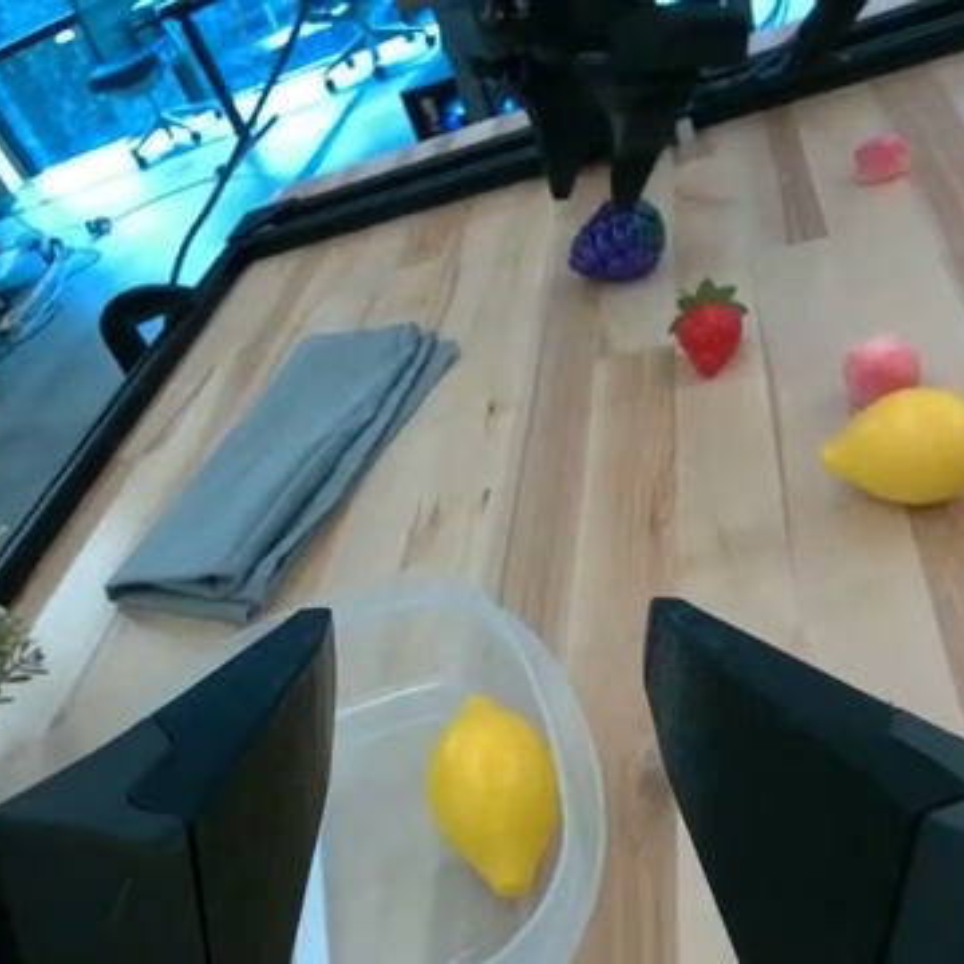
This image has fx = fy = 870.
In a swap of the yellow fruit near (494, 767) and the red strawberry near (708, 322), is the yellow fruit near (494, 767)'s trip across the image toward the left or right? Right
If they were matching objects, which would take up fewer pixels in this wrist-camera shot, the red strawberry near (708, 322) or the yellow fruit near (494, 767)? The red strawberry
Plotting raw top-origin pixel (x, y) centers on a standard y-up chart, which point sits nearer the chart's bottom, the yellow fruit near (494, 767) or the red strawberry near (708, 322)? The red strawberry
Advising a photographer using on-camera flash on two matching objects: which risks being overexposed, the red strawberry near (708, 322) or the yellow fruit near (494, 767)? The yellow fruit
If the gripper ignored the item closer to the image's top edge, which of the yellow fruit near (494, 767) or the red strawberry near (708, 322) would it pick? The yellow fruit
